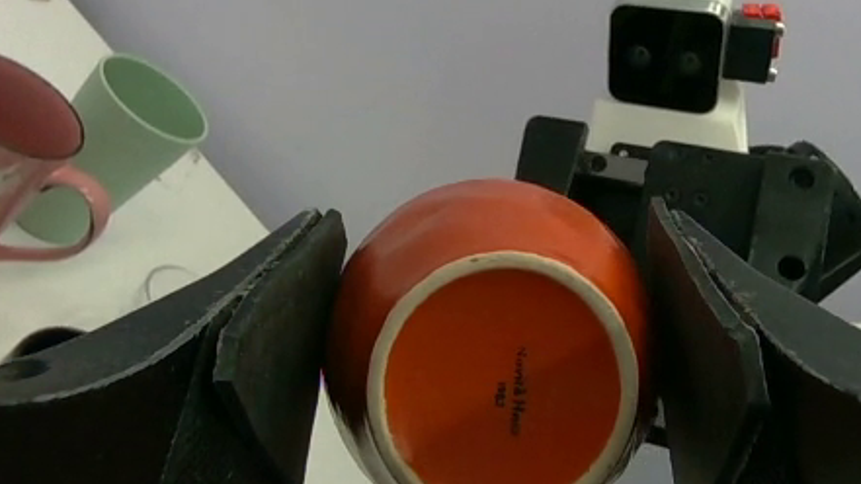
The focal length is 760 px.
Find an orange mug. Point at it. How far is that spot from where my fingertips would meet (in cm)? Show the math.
Where the fingertips would meet: pixel (491, 268), depth ≈ 14.8 cm
Orange mug: pixel (489, 352), depth ≈ 11.0 cm
Ahead = object depth - fingertip depth = 11.0 - 14.8 = -3.8 cm
Right of the fingertips ≈ 0.2 cm
Down from the fingertips ≈ 0.6 cm
Total distance = √(ahead² + right² + down²) = √((-3.8)² + 0.2² + 0.6²) = 3.9 cm
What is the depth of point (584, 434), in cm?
10.9
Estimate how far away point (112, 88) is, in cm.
54.5
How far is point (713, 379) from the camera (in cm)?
10.3
